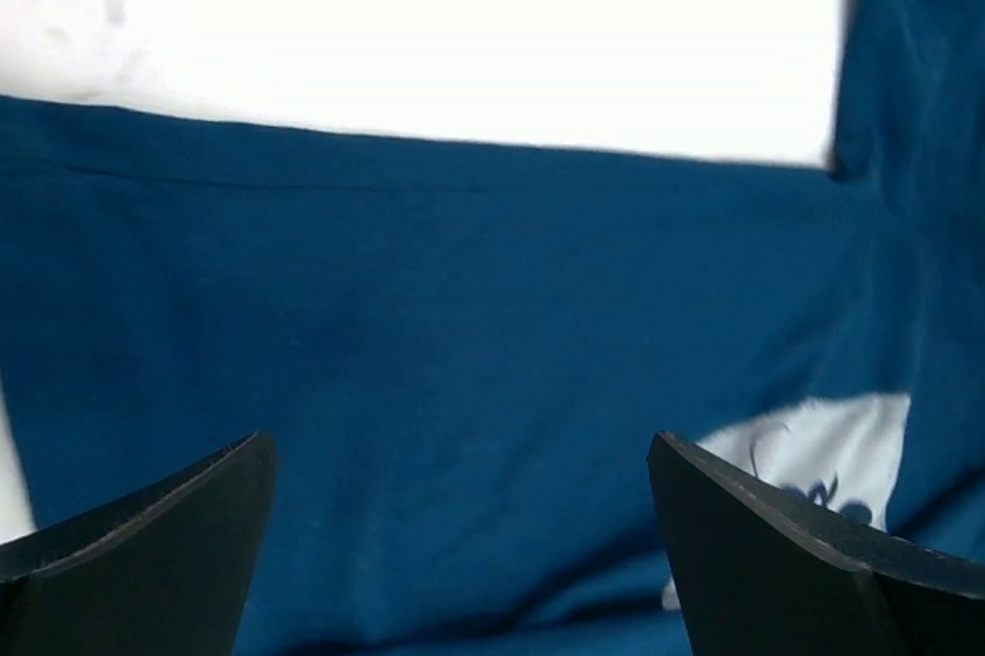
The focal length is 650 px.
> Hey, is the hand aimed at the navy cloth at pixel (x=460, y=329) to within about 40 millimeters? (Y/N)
N
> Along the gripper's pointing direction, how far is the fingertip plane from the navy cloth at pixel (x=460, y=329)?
9.2 centimeters forward.
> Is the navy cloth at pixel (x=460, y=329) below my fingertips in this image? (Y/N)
N.
